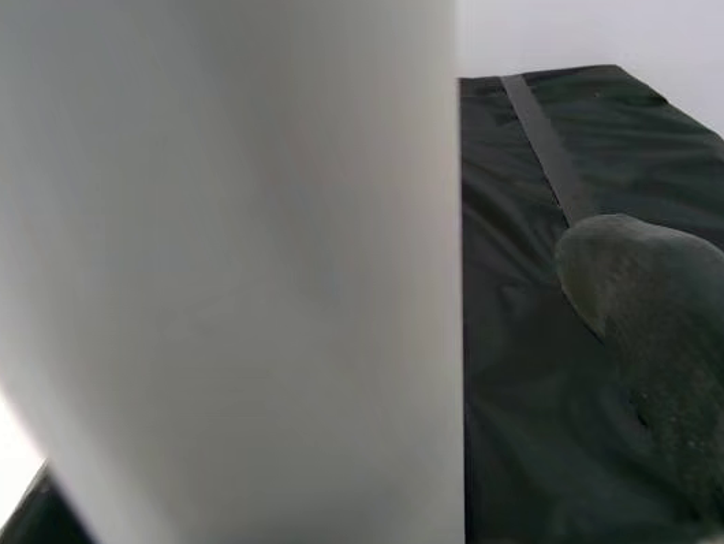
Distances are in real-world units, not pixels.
straight-line distance point x=167, y=391 to point x=723, y=506 - 62 mm
camera range to point x=723, y=506 - 62 mm
estimated depth of point x=86, y=472 - 64 mm
point x=167, y=391 depth from viewpoint - 60 mm
closest between point x=212, y=498 and point x=577, y=233 - Point x=212, y=498
sensor-to-point x=291, y=349 distance - 60 mm
